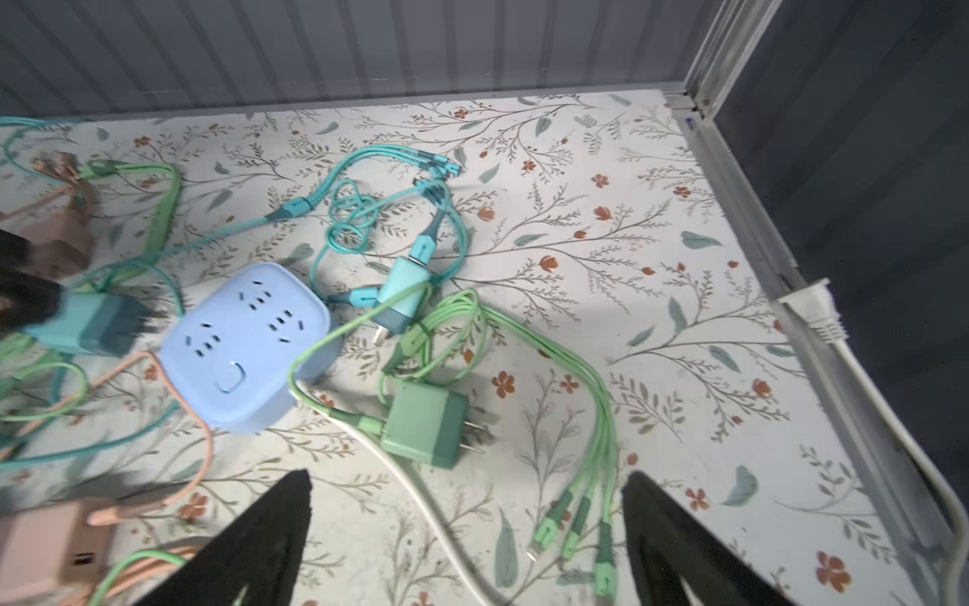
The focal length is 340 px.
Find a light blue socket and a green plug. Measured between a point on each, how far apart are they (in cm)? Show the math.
Light blue socket: at (246, 346), depth ≈ 23.0 cm
Green plug: at (427, 422), depth ≈ 20.4 cm
Offset across the image ≈ 13.1 cm
Depth offset = 23.0 - 20.4 = 2.6 cm
Straight-line distance = sqrt(offset across the image^2 + depth offset^2) = sqrt(13.1^2 + 2.6^2) = 13.4 cm
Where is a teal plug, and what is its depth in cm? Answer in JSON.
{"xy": [89, 322], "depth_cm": 24.9}
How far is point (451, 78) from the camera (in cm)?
42.8
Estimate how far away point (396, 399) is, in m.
0.211
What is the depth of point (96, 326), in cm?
24.9
